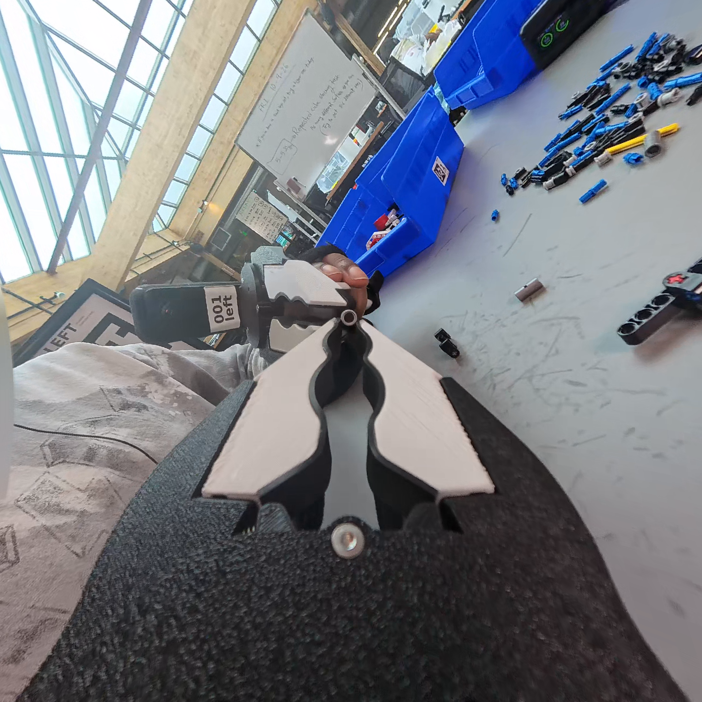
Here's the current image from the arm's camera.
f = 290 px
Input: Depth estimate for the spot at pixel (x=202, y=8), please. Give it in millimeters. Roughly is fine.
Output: 3898
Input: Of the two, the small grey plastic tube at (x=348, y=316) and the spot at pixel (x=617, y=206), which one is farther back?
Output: spot at pixel (x=617, y=206)
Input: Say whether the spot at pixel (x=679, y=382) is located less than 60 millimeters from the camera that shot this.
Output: No
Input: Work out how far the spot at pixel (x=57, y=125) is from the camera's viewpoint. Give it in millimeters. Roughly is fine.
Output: 4496
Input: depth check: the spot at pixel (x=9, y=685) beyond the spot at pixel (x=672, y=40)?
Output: No
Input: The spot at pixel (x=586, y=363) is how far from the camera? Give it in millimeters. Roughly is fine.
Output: 145
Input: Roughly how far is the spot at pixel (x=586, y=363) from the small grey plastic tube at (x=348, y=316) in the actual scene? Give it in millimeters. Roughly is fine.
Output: 120
